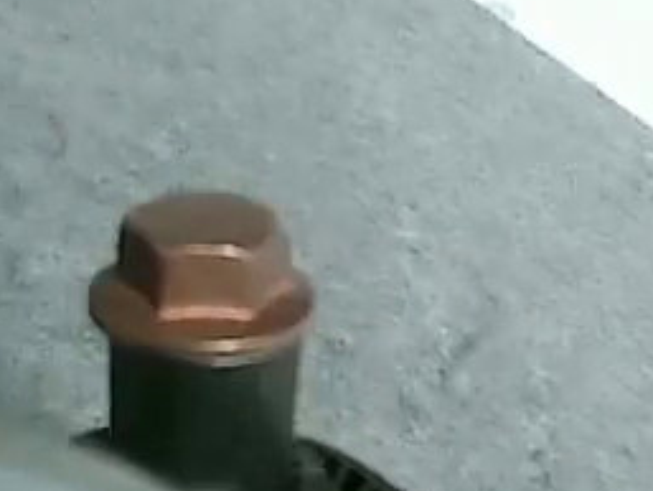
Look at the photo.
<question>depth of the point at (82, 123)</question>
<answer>31.3 centimetres</answer>
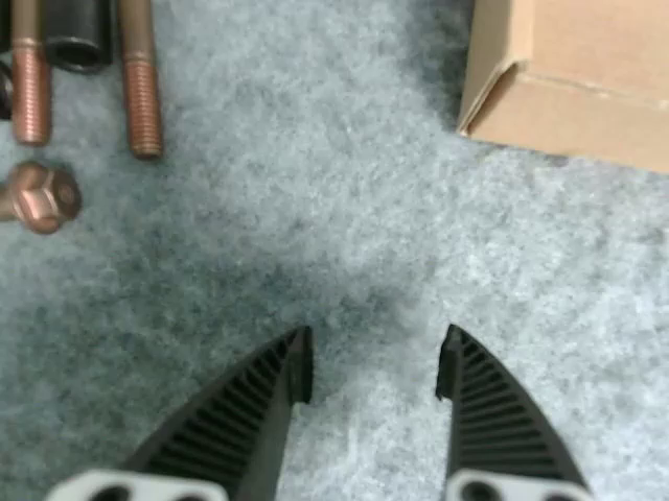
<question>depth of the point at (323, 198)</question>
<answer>13.7 centimetres</answer>
